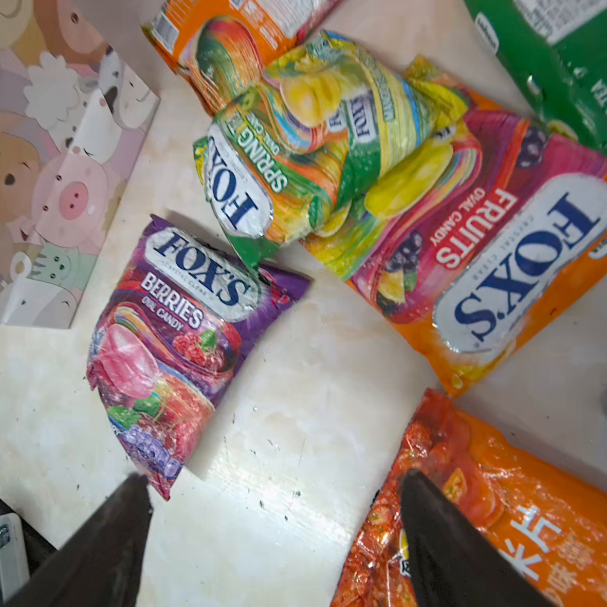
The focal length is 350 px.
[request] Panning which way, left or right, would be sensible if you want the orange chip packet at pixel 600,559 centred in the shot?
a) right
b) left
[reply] a)
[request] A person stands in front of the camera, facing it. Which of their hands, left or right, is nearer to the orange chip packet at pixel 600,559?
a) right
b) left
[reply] b)
